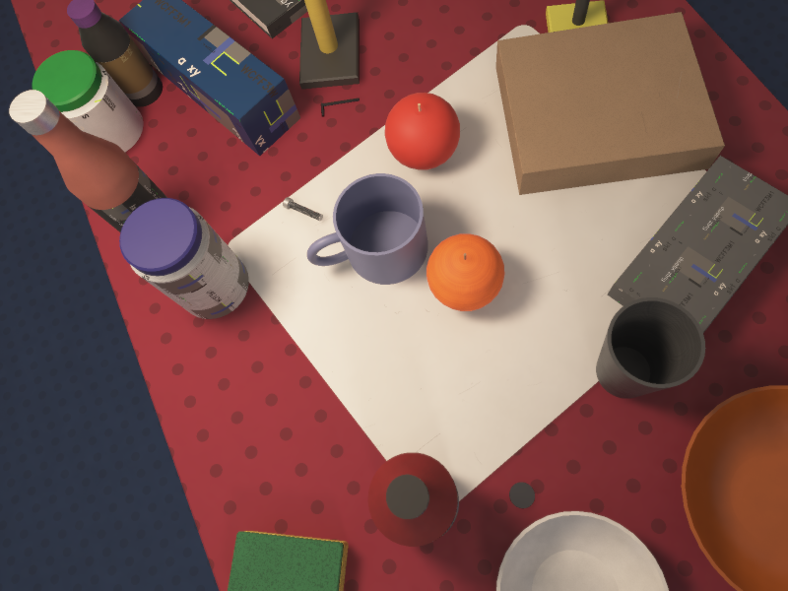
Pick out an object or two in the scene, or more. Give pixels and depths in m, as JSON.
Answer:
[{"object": "box", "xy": [606, 104], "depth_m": 0.636}]

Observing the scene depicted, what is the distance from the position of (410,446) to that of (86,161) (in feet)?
1.261

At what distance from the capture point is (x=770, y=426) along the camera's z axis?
549 millimetres

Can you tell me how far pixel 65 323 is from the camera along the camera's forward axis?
4.965 ft

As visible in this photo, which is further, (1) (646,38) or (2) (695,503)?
(1) (646,38)

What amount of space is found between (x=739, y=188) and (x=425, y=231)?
307mm

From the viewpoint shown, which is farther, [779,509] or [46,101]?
[779,509]

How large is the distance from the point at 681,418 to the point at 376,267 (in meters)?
0.315

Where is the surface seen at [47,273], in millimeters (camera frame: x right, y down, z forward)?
(-870, -56, 1566)

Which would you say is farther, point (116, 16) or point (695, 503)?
point (116, 16)

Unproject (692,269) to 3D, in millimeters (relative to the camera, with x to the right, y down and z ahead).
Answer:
(280, -24, 583)

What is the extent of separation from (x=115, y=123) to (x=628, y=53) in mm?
564

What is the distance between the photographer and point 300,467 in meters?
0.596

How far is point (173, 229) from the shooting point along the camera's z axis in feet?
1.775

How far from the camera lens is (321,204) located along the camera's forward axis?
0.687 metres

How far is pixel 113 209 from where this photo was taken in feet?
1.915

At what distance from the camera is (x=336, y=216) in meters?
0.595

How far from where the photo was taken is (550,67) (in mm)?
659
